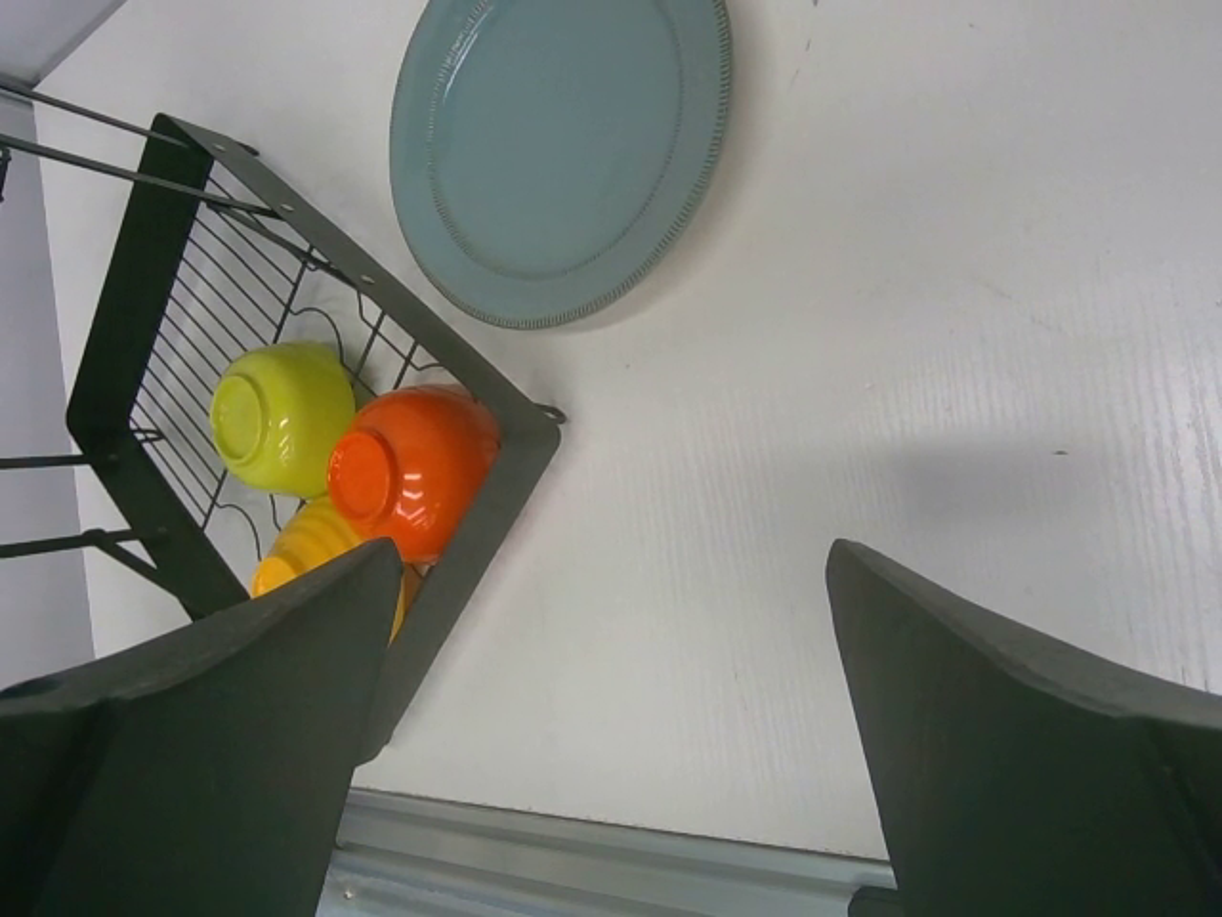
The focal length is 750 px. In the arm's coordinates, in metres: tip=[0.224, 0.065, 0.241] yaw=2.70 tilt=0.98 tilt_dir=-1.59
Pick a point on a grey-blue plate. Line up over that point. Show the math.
Grey-blue plate: at (558, 125)
Going straight down, the gripper lands at: (868, 495)
Gap right in the picture ≈ -0.157 m
Gap up in the picture ≈ 0.198 m
Picture right, in the arm's axes = (cos(yaw), sin(yaw)) = (cos(2.70), sin(2.70)) = (-0.904, 0.427)
Picture up, in the arm's axes = (-sin(yaw), cos(yaw)) = (-0.427, -0.904)
Move = gap right * picture right + gap up * picture up = -0.157 * (-0.904, 0.427) + 0.198 * (-0.427, -0.904) = (0.057, -0.246) m
New position = tip + move = (0.224, 0.065) + (0.057, -0.246) = (0.281, -0.181) m
Distance to move = sqrt(0.057^2 + (-0.246)^2) = 0.253 m
Lined up before the move (within 0.02 m)? 0.253 >= 0.02, so no
